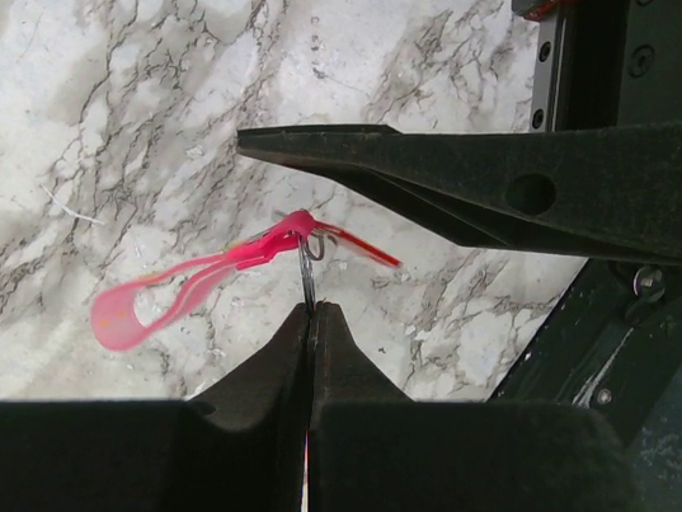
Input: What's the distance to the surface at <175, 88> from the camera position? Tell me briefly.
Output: The surface at <175, 88> is at a depth of 12.5 inches.
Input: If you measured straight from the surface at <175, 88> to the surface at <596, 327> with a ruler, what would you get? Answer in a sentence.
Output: The real-world distance between the surface at <175, 88> and the surface at <596, 327> is approximately 14.1 inches.
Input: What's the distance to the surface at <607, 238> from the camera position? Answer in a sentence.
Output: From the viewpoint of this photo, the surface at <607, 238> is 3.4 inches away.
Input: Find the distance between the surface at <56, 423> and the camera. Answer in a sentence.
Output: From the lens, the surface at <56, 423> is about 1.3 inches away.
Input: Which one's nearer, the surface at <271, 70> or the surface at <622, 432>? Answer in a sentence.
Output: Looking at the surface at <271, 70> and the surface at <622, 432>, the camera sits closer to the surface at <271, 70>.
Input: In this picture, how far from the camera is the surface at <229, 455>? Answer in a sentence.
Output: In camera coordinates, the surface at <229, 455> has a depth of 1.8 inches.
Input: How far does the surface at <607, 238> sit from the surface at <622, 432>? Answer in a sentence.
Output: The distance from the surface at <622, 432> to the surface at <607, 238> is 15.5 inches.
